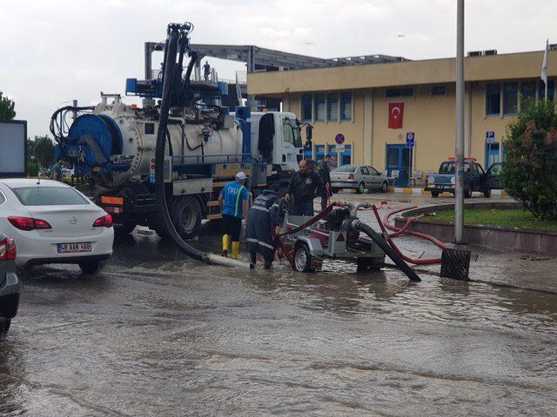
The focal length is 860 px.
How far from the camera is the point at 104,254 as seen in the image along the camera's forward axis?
43.2 feet

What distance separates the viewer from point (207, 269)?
48.1 feet

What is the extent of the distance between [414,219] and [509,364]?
38.2ft

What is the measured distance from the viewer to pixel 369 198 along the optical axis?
35906 mm

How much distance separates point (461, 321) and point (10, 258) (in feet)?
16.6

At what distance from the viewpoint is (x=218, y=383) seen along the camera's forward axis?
22.9 ft

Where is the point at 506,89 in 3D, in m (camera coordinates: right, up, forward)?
(12.60, 6.55, 47.25)

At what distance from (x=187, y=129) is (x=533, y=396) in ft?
47.4

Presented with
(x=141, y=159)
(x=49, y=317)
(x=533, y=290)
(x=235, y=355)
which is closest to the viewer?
(x=235, y=355)

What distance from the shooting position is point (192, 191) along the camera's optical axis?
64.6 feet

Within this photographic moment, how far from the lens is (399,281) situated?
13508mm

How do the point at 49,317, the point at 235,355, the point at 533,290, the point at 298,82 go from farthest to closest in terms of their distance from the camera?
the point at 298,82, the point at 533,290, the point at 49,317, the point at 235,355

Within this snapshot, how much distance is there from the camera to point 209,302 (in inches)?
432

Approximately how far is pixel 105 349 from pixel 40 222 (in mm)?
4748

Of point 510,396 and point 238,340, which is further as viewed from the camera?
point 238,340

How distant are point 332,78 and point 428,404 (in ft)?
153

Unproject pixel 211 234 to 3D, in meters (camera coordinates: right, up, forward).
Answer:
(-1.65, -0.66, 21.27)

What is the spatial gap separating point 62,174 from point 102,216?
6.82 meters

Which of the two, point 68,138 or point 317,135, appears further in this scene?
point 317,135

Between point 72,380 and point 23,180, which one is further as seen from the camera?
point 23,180

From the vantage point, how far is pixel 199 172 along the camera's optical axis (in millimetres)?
20484

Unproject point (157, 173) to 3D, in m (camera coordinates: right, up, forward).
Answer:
(-2.57, 0.75, 18.17)

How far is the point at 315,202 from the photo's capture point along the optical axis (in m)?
32.0
